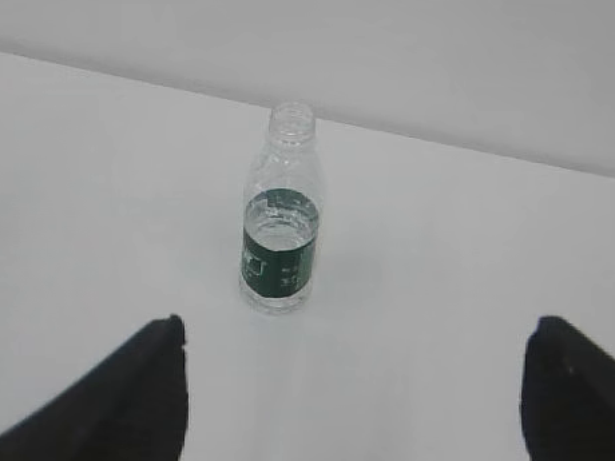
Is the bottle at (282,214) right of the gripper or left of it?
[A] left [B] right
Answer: A
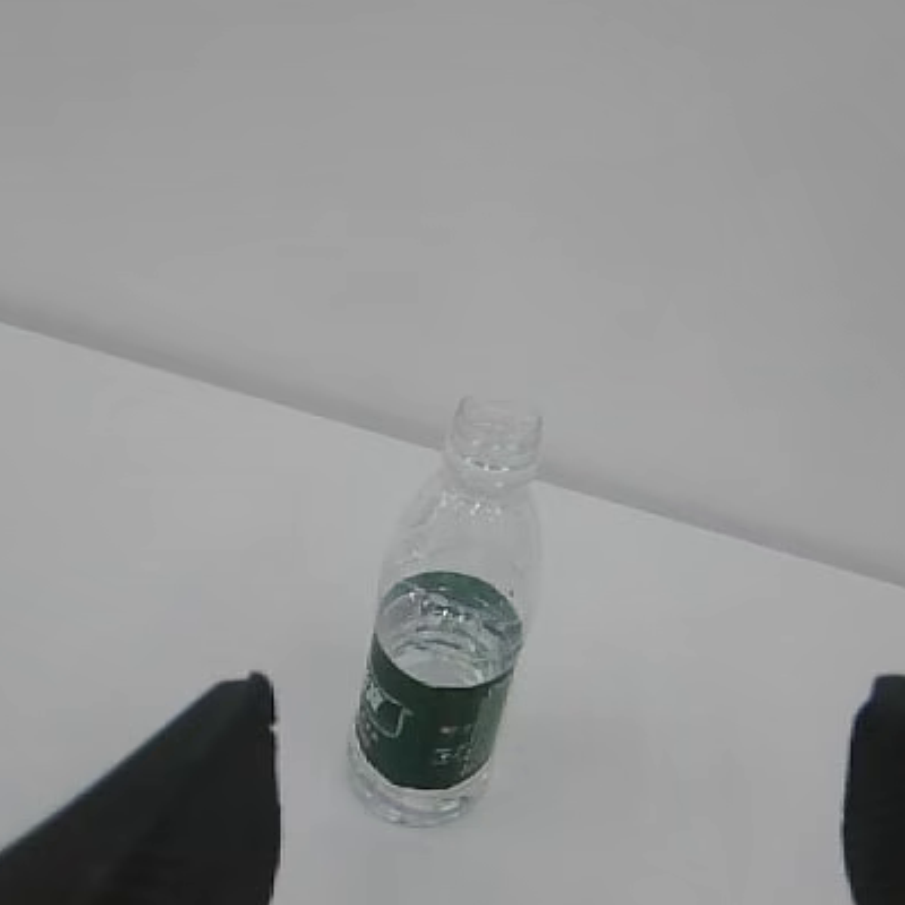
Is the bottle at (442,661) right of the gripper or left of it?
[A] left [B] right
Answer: A
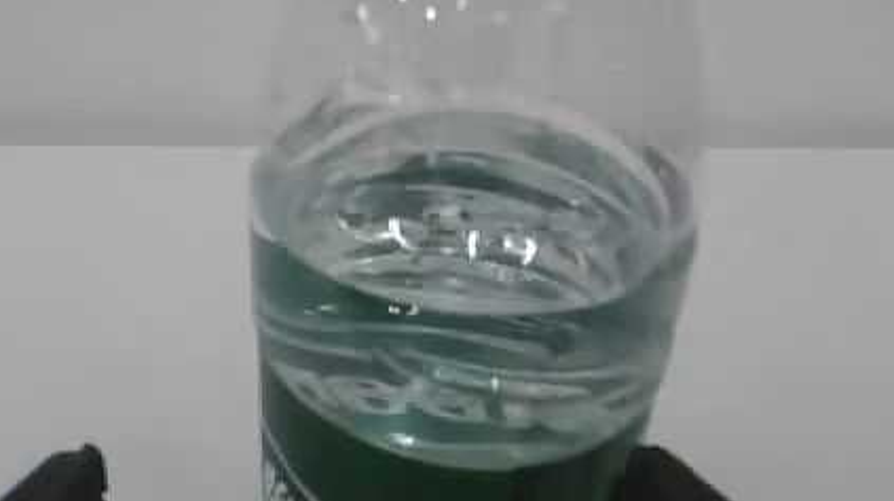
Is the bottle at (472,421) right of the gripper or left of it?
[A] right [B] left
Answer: A
